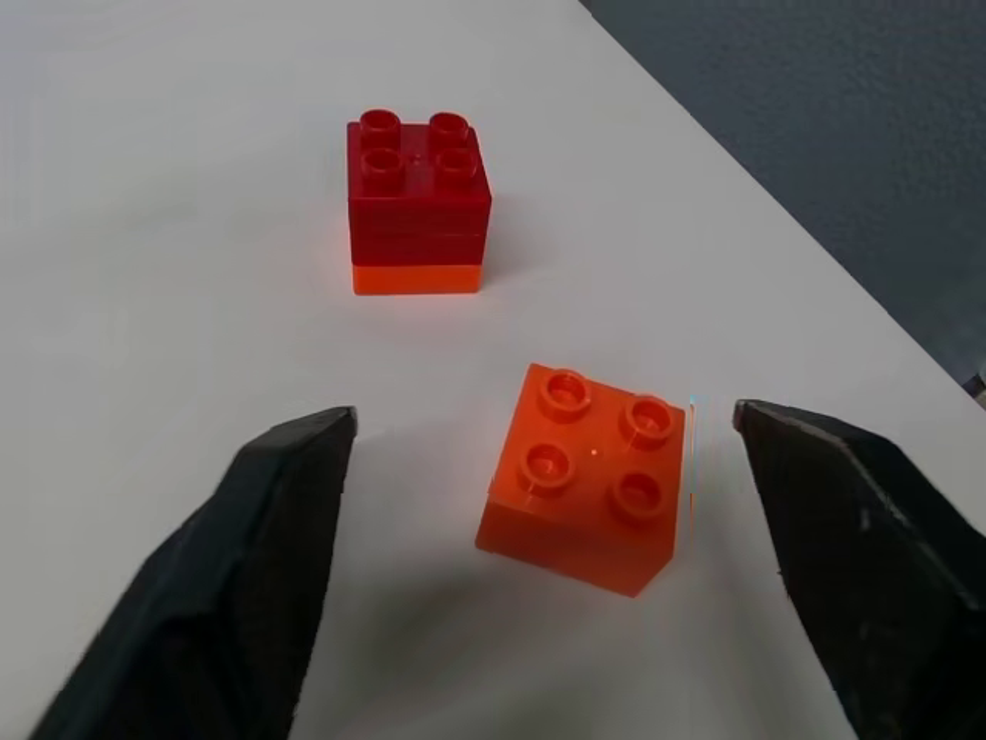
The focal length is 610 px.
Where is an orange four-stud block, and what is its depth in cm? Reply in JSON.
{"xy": [586, 480], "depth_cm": 10.4}
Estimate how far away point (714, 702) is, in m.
0.104
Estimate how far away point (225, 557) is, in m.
0.060
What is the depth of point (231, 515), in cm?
6.5
